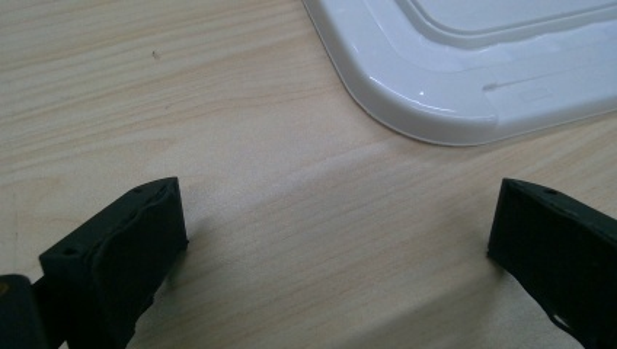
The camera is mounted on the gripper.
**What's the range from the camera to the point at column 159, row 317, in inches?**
3.5 in

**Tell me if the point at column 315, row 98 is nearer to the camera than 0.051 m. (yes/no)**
No

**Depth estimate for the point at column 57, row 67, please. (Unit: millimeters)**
130 mm

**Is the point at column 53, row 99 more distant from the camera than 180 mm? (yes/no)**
No

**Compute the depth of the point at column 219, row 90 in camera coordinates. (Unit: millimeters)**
124 mm

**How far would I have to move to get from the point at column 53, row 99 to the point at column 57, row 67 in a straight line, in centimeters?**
1.7 cm

